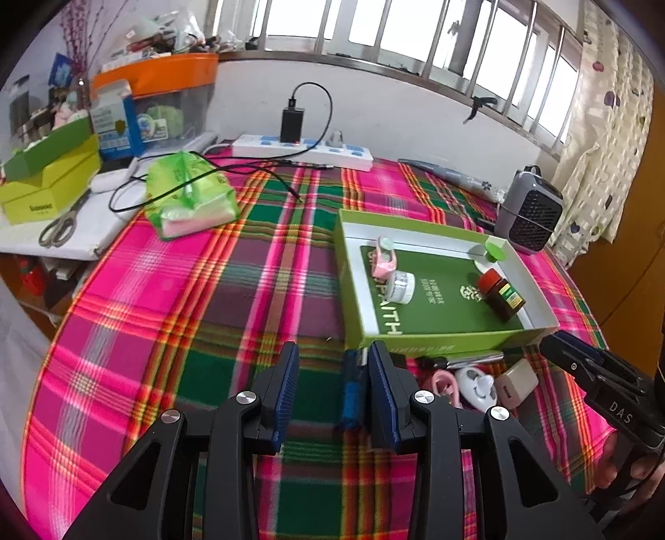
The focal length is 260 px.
Q: Does the white round jar at (402, 285) fall at a range of less than 0.4 metres from the camera? (Y/N)
A: Y
Q: What's the z-distance of the pink clip at (444, 384) from the camera, in m? Roughly is fine. Just the number.
A: 0.16
Q: What distance separates the white plug adapter at (515, 384) from the camera, in m? Roughly is fine. Just the number.
A: 0.16
Q: How far from the camera would you say the white oval gadget at (477, 386) is, in m? Roughly is fine. Just the number.
A: 0.15
Q: camera to the green tissue pack at (191, 195) longer than camera to the green knob at (494, 251)? (Y/N)
A: N
